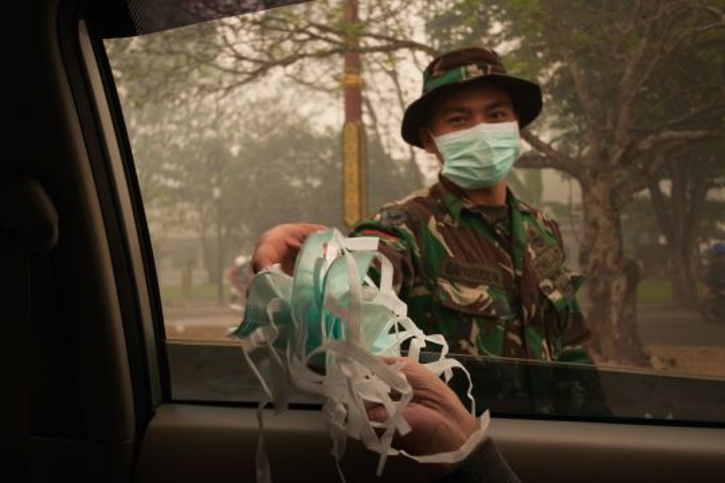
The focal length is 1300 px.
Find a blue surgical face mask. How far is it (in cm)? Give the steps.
Location: (479, 153)
Opposite edges: (443, 165), (520, 140)
Size in pixels = sqrt((520 - 443)^2 + (165 - 140)^2) = 81 px
Physical size ≈ 18.2 cm
Distance from the camera = focal length * physical size / size in pixels = 1300 * 18.2 / 81 = 292.1 cm
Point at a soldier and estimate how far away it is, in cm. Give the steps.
Location: (473, 223)
Opposite edges: (435, 59), (502, 354)
Size in pixels = sqrt((502 - 435)^2 + (354 - 59)^2) = 303 px
Physical size ≈ 66.5 cm
Distance from the camera = focal length * physical size / size in pixels = 1300 * 66.5 / 303 = 285.3 cm
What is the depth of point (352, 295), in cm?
192.5
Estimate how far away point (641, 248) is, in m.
2.835
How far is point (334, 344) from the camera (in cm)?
191.2
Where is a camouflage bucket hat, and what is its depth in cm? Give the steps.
Location: (467, 74)
Opposite edges: (406, 109), (536, 83)
Size in pixels = sqrt((536 - 406)^2 + (109 - 83)^2) = 133 px
Physical size ≈ 29.5 cm
Distance from the camera = focal length * physical size / size in pixels = 1300 * 29.5 / 133 = 288.3 cm
